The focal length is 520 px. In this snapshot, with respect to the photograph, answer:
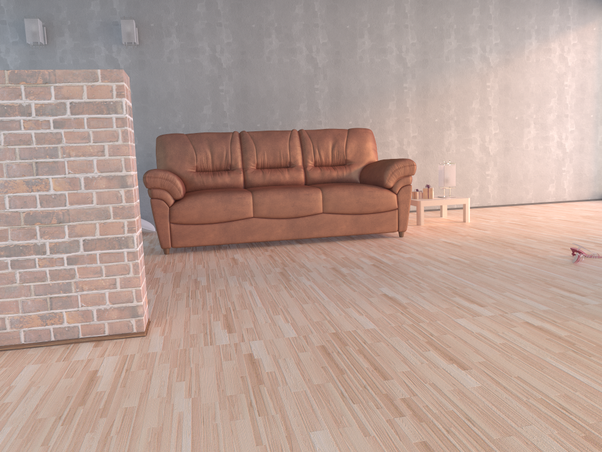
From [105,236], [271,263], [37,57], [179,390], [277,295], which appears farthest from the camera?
[37,57]

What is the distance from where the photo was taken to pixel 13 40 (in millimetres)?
5154

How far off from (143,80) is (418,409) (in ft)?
16.1

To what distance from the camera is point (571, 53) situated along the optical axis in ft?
21.0

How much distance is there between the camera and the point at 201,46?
18.1ft

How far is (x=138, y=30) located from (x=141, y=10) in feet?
0.65

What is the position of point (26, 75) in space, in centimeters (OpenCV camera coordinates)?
(-102, -56, 193)

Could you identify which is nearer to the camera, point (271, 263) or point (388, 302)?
point (388, 302)

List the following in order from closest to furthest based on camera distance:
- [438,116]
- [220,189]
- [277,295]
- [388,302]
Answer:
[388,302] → [277,295] → [220,189] → [438,116]

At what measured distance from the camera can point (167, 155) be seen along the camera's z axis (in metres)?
4.60

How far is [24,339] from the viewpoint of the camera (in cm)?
204

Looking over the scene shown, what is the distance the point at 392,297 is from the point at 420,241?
1.70 m

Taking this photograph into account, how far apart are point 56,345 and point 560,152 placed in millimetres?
6291

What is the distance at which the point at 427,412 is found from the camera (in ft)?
4.61

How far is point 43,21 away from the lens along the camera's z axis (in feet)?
17.0

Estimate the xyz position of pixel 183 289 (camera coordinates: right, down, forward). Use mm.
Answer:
(-647, 352, 2876)

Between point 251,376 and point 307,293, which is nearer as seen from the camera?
point 251,376

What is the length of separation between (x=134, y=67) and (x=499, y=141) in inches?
168

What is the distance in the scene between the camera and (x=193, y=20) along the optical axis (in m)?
5.46

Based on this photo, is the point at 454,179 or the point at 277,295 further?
the point at 454,179

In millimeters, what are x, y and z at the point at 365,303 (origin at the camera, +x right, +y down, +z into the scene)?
(307, 368, 2460)

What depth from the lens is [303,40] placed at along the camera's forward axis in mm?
5719

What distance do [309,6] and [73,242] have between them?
4514 millimetres
